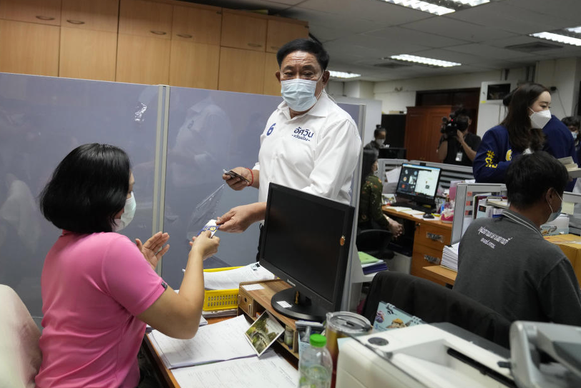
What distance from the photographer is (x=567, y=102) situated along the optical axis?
268 inches

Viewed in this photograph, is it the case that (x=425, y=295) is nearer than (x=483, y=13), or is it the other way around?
(x=425, y=295)

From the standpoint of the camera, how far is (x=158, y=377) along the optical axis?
1305 millimetres

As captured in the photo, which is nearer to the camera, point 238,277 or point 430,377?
point 430,377

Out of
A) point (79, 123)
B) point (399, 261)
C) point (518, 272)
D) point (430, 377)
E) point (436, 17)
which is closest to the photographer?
point (430, 377)

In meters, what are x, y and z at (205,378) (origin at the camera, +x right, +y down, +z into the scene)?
(-0.22, 0.47, 1.16)

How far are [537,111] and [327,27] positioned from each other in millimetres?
3672

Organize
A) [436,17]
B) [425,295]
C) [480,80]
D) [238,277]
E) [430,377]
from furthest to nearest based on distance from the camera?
1. [480,80]
2. [436,17]
3. [238,277]
4. [425,295]
5. [430,377]

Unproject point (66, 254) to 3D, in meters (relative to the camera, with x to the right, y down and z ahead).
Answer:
(-0.54, 0.15, 1.10)

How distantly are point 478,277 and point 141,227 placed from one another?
172 centimetres

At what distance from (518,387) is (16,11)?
4849mm

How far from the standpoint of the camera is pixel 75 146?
2305 millimetres

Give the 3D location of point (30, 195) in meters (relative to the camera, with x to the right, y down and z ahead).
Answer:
(-1.30, 0.01, 2.28)

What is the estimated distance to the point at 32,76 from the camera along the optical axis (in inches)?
88.0

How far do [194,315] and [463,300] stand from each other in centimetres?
67

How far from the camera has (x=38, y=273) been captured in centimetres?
232

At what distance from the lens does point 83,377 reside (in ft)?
3.53

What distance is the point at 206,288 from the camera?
1.62 meters

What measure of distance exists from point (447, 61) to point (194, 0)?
15.0 feet

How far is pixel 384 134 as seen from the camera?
8.10m

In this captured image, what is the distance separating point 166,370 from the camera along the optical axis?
1.19 m

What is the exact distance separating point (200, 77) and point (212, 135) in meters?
2.54

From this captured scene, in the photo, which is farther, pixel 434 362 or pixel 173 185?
pixel 173 185
